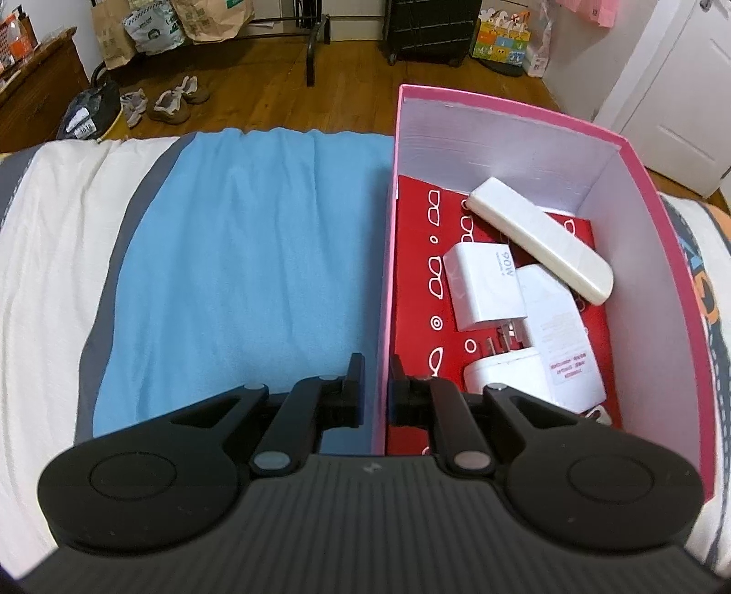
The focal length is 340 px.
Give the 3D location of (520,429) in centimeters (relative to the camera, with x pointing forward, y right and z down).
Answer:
(6.7, 3.4, 3.3)

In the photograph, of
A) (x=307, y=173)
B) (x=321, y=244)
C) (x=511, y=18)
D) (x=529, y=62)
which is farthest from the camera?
(x=529, y=62)

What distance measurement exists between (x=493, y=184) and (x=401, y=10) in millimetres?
1165

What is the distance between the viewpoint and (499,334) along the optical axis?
0.751ft

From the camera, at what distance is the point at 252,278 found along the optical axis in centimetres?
25.8

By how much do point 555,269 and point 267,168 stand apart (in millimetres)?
277

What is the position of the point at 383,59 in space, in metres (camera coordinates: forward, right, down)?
(1.199, 0.060, -0.939)

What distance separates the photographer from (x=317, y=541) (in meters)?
0.041

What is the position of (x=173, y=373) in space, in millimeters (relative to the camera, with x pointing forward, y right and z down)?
(220, -147, 66)

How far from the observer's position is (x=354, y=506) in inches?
1.92

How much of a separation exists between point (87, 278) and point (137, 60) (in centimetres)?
157.3

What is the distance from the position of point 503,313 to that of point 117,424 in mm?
299

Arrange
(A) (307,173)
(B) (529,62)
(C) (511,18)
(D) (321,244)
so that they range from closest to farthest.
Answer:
(D) (321,244) → (A) (307,173) → (C) (511,18) → (B) (529,62)

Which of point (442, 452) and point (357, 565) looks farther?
point (442, 452)

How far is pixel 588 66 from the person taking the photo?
0.933 metres

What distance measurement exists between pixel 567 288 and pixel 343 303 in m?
0.179

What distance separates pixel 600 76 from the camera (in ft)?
2.899

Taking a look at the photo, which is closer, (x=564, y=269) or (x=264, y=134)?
(x=564, y=269)

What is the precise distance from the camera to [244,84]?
1.058 m

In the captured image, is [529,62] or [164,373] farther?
[529,62]

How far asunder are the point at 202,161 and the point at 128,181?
96 millimetres

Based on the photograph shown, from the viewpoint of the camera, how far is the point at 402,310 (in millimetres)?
220

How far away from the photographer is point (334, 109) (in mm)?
1005
